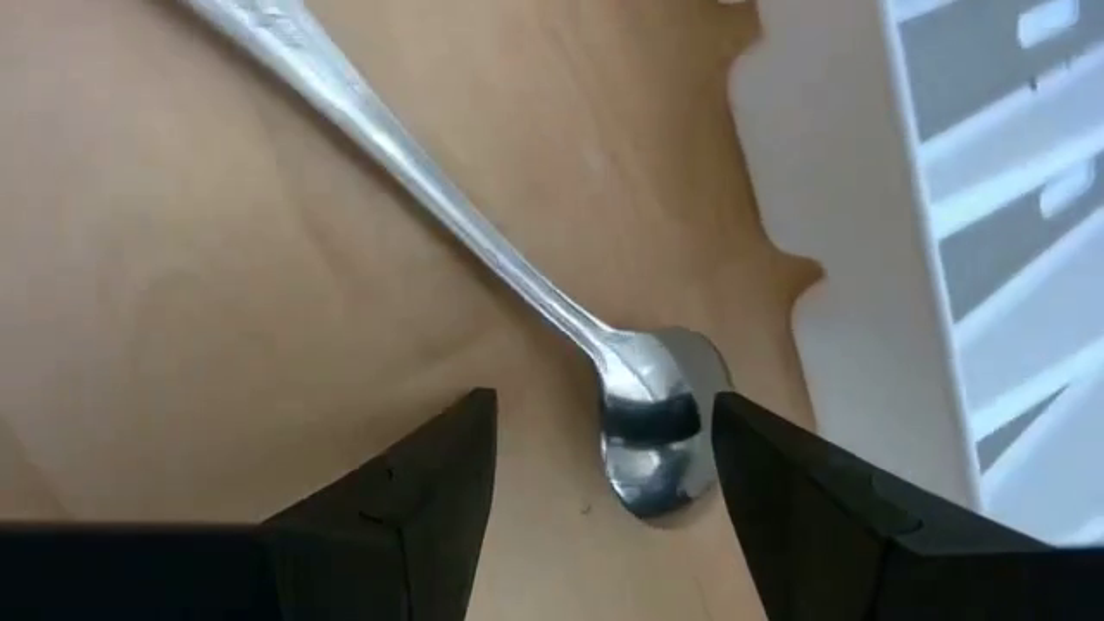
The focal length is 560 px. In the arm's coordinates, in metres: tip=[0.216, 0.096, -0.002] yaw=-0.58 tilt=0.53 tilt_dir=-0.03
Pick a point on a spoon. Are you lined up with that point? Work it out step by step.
Spoon: pixel (647, 423)
Spot straight below the gripper: (590, 400)
Error right in the picture: about 0.012 m
Error up in the picture: about -0.005 m
Picture right, in the arm's axes = (cos(yaw), sin(yaw)) = (cos(-0.58), sin(-0.58)) = (0.836, -0.548)
Picture up, in the arm's axes = (-sin(yaw), cos(yaw)) = (0.548, 0.836)
Move = error right * picture right + error up * picture up = 0.012 * (0.836, -0.548) + (-0.005) * (0.548, 0.836) = (0.007, -0.011) m
Target = tip + move = (0.216, 0.096) + (0.007, -0.011) = (0.223, 0.085) m
Distance to move = sqrt(0.007^2 + (-0.011)^2) = 0.013 m
Lined up (within 0.02 m)? 0.013 < 0.02, so yes
